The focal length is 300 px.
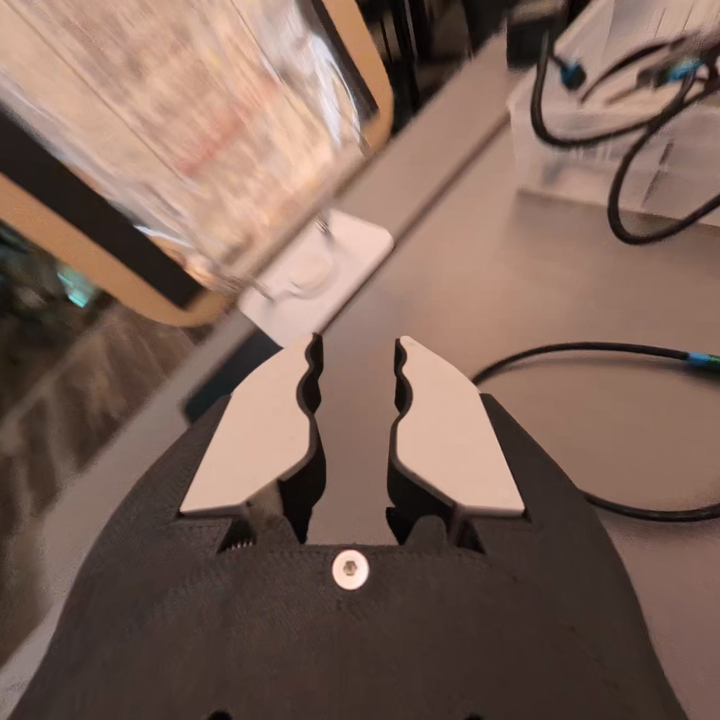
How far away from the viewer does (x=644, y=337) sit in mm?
263

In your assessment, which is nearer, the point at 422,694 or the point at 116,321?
the point at 422,694

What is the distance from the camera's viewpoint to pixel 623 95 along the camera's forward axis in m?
0.39

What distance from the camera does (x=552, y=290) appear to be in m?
0.31

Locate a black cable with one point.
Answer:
(584,347)

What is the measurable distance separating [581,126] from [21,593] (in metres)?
2.47

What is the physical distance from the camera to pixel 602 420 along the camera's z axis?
24.8cm

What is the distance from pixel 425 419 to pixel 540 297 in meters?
0.30

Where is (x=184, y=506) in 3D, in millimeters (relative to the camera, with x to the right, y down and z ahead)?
(-37, 31, 63)

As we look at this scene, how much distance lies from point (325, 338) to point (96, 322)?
2750 mm

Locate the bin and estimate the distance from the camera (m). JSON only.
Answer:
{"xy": [584, 117], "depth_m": 0.278}

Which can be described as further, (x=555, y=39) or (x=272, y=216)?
(x=555, y=39)

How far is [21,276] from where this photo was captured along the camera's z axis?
3570 millimetres

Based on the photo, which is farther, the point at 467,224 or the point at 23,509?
the point at 23,509

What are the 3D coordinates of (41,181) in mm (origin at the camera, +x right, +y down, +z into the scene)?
(-229, -128, 217)

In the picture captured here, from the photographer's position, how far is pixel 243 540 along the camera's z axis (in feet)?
0.21

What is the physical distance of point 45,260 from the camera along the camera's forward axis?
137.87 inches

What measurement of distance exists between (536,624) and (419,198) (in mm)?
493

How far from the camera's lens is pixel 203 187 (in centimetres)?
26.2
